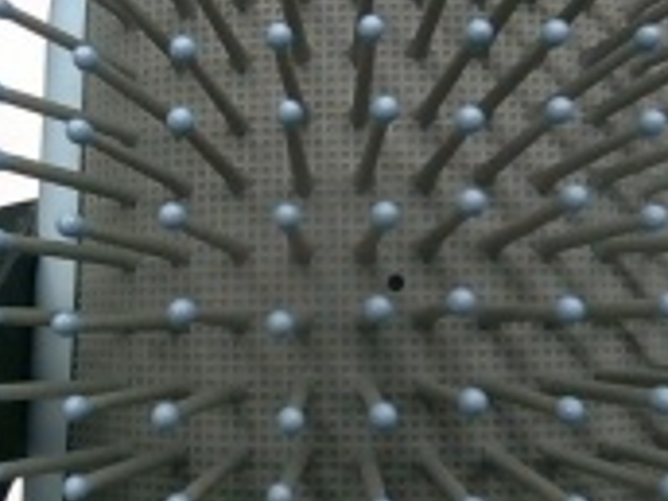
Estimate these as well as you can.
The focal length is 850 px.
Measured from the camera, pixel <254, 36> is 9 cm away.
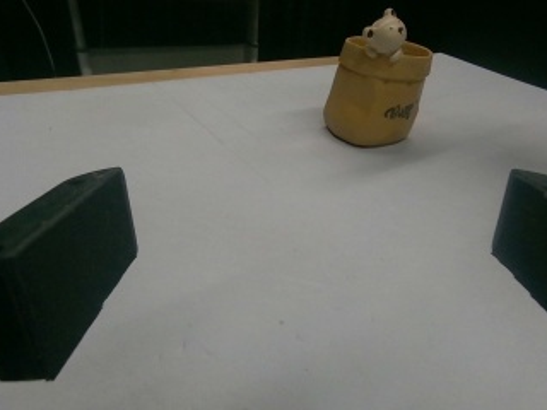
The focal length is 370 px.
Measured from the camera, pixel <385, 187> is 27 cm away.
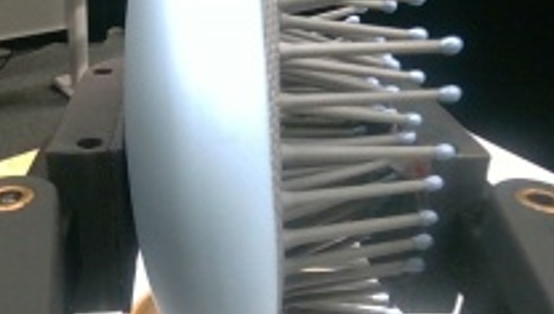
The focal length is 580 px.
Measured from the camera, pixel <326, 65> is 10 cm away.
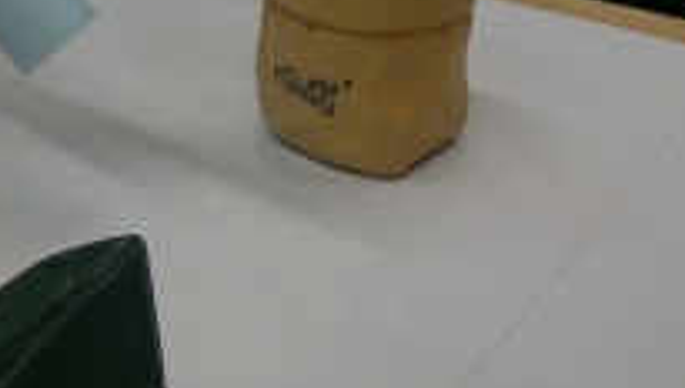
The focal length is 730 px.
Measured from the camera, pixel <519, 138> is 30 cm away.
